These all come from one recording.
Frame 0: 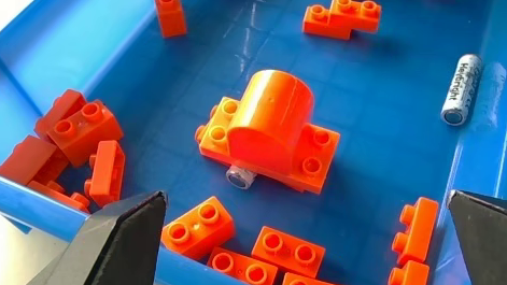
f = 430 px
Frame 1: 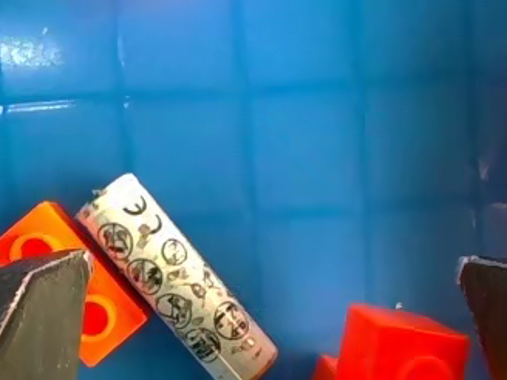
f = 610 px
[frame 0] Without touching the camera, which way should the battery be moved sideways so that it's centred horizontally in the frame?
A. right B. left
B.
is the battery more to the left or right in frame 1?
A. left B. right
A.
